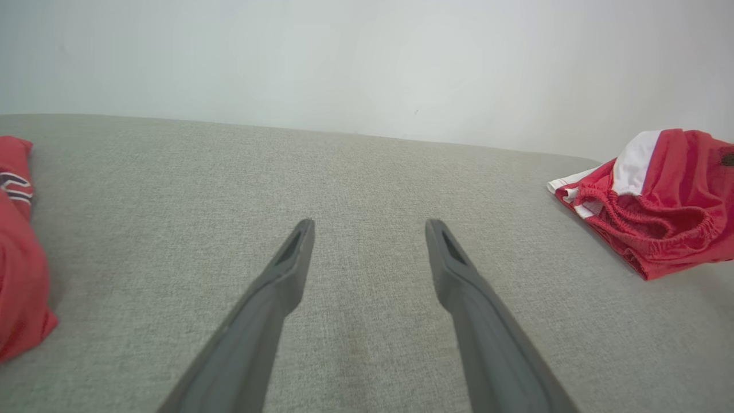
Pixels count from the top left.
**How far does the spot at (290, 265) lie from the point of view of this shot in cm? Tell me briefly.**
The depth is 7.7 cm.

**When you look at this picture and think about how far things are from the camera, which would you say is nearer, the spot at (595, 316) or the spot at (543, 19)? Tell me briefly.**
The nearer one is the spot at (595, 316).

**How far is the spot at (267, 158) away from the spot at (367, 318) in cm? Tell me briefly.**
Roughly 18.4 cm.

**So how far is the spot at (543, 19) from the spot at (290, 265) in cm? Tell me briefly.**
~66.3 cm

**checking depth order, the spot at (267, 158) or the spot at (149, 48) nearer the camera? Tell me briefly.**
I'd say the spot at (267, 158).

